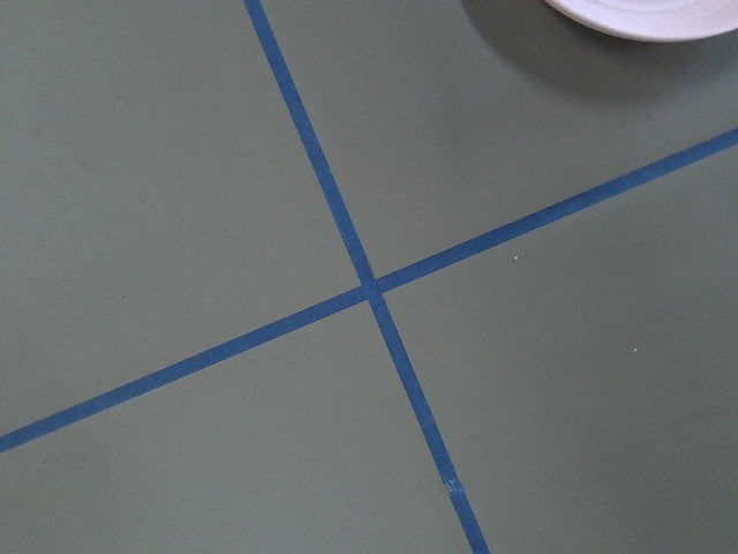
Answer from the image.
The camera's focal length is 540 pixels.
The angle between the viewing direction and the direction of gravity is 1 deg.
